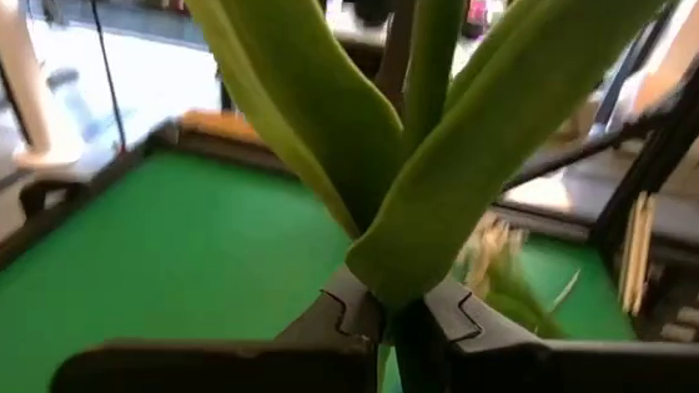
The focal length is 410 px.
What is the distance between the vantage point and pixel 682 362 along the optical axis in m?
0.03

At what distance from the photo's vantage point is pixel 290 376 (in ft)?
0.12

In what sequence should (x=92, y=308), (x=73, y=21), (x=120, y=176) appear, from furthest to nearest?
1. (x=73, y=21)
2. (x=120, y=176)
3. (x=92, y=308)

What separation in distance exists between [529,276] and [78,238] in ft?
1.94

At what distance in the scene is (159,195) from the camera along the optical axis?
583mm

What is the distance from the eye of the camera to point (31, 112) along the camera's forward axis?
6.381 ft

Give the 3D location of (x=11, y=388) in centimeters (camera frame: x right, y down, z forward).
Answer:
(-29.1, 16.6, 34.6)

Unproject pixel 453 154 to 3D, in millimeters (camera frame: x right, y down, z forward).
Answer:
(18, -7, 69)

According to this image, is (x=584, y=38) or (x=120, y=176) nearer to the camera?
(x=584, y=38)

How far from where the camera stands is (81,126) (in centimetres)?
238.0

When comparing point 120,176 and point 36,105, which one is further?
point 36,105

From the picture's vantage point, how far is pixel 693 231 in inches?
26.41

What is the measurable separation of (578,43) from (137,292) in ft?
1.59

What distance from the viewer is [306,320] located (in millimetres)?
66

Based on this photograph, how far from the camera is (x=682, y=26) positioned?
8.317 feet

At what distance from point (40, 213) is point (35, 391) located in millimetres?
246

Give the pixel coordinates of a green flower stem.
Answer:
[433,50]
